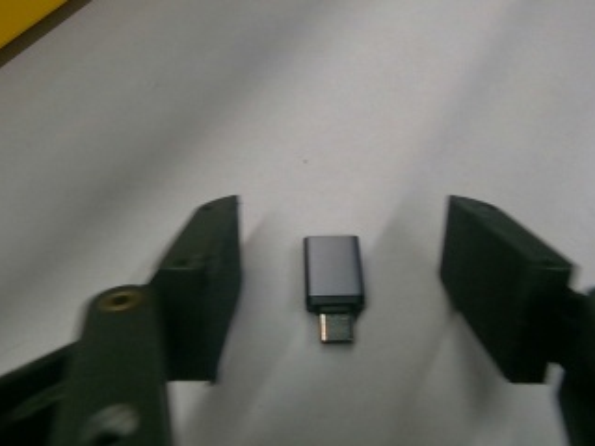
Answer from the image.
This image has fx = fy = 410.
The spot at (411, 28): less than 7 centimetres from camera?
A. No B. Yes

A

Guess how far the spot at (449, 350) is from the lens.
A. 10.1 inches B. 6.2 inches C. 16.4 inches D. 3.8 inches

D

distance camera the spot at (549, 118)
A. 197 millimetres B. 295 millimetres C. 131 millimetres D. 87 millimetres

C

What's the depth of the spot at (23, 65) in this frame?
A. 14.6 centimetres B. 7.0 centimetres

A

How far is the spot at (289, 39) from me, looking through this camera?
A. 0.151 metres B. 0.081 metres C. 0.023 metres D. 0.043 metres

A

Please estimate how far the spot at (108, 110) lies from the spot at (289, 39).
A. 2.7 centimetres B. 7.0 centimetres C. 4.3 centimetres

B

